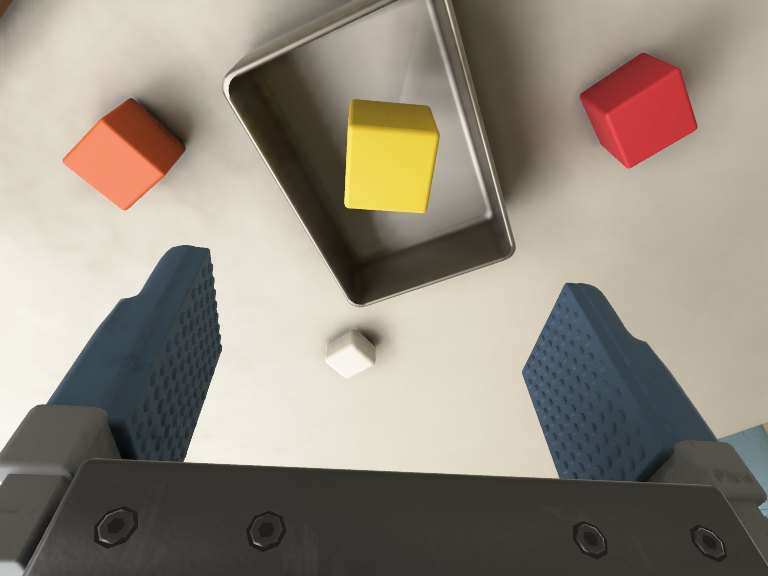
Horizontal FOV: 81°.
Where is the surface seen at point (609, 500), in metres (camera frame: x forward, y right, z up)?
(0.067, 0.033, -0.031)

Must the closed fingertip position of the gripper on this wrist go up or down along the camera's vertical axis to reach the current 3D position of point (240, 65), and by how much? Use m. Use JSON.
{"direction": "up", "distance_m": 0.101}

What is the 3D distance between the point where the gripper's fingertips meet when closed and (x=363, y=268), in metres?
0.165

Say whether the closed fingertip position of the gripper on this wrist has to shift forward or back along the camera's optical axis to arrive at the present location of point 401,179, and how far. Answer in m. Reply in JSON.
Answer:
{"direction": "forward", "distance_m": 0.049}

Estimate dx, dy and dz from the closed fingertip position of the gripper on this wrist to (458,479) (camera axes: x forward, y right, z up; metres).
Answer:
(-0.065, 0.010, -0.019)

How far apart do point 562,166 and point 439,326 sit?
14.1 cm

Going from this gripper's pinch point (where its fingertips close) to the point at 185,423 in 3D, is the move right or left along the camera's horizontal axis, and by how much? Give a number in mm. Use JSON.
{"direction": "left", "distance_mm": 46}

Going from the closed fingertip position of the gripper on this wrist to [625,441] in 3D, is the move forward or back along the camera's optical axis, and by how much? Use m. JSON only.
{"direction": "back", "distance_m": 0.037}

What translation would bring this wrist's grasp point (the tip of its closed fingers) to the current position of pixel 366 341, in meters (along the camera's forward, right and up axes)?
(0.210, -0.014, -0.032)

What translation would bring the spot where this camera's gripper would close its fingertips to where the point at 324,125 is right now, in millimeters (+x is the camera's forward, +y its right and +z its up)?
(111, -32, 96)

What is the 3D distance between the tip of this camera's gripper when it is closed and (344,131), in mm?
148

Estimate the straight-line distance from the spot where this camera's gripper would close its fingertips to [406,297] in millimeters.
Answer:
192

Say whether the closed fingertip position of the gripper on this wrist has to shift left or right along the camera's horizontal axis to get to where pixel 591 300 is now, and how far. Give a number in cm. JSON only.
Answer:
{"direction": "right", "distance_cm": 5.4}

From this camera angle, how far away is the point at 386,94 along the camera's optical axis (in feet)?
0.766

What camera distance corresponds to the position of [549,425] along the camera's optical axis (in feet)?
0.415

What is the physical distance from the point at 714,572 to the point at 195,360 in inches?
4.13

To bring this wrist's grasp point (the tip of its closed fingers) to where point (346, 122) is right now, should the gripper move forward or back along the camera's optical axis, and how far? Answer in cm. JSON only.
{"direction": "forward", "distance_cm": 11.1}

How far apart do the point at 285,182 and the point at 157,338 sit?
5.77 inches

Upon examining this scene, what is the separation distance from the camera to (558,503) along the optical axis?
0.213 ft

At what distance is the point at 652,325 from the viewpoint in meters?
0.348
